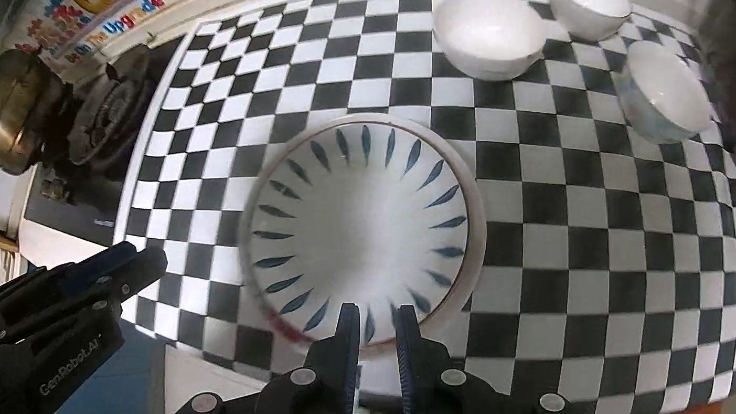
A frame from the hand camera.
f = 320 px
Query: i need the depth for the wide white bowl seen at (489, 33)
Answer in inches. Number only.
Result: 11.3
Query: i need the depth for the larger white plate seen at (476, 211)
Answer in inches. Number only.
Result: 8.9
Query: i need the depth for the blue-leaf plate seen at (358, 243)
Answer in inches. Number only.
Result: 10.6
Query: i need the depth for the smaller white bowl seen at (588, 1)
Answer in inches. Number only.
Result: 11.2
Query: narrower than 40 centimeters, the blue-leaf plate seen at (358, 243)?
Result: yes
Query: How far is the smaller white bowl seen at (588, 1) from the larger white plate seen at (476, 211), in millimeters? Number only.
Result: 378
